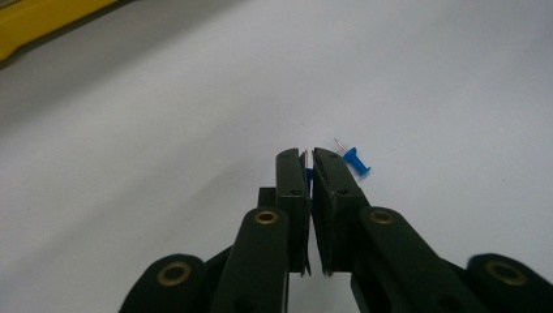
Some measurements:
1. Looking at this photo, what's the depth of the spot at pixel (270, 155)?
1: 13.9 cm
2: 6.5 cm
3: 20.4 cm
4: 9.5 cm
1
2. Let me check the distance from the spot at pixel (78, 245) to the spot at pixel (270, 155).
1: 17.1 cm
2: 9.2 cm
2
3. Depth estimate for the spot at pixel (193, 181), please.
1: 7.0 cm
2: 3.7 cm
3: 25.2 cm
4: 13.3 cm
4
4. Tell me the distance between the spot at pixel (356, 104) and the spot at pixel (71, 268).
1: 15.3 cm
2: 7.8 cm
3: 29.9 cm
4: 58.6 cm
1
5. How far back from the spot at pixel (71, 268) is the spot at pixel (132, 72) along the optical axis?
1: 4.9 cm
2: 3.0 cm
1
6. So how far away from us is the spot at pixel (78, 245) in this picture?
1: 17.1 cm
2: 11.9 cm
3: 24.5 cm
2
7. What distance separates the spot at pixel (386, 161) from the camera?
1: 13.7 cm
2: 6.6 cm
1
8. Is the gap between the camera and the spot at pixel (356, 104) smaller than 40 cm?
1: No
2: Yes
2
